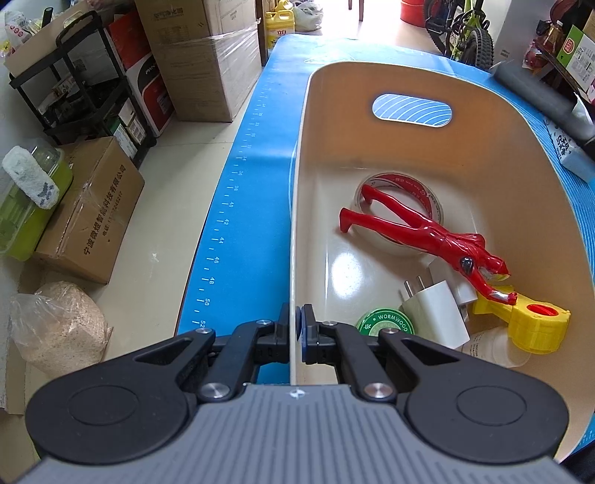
Checking the spot at (410, 376) against the spot at (340, 171), the one with less depth is the spot at (410, 376).
The spot at (97, 117) sits 24.0 inches from the camera.
The spot at (209, 351) appears at a camera distance of 3.2 inches.
Relative to the camera, the spot at (207, 147) is deeper than the spot at (352, 285) by 27.3 inches.
The straight-line distance between the spot at (209, 351) and the spot at (352, 285) is 6.3 inches.
